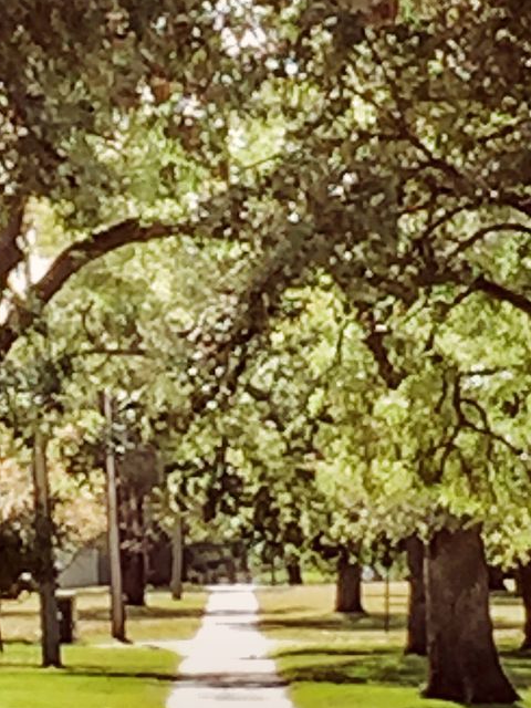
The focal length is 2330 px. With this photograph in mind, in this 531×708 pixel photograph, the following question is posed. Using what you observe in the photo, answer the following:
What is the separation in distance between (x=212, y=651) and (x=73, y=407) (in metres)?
38.4

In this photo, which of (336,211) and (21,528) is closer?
(336,211)

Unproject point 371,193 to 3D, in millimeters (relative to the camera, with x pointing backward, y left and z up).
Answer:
(-15614, -709, 1080)

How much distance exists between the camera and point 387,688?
136 ft

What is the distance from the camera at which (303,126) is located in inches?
674

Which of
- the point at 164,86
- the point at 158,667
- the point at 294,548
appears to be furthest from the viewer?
the point at 294,548

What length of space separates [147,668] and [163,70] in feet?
128

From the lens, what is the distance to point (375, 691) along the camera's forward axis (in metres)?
40.1

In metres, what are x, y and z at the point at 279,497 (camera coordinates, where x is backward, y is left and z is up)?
(-42.53, -0.25, -2.60)

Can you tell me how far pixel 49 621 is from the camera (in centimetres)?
5006

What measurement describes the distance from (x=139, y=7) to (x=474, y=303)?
13.6m

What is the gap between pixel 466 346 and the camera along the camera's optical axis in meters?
28.8

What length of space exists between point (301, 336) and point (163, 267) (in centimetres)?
346

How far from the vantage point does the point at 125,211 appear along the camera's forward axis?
80.3 ft

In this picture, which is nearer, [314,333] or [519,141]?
[519,141]

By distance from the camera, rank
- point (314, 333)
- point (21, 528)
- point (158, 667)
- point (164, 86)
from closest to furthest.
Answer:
point (164, 86) → point (21, 528) → point (314, 333) → point (158, 667)

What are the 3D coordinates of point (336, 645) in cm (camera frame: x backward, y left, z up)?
(-6123, -186, -760)

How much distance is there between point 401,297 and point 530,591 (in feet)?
130

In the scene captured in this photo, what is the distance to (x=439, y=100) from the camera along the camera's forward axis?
1664 centimetres

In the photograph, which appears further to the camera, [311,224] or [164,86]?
[311,224]

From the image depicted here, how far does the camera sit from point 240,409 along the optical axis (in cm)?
2583

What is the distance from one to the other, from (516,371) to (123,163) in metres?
6.55

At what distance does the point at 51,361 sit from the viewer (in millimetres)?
18062
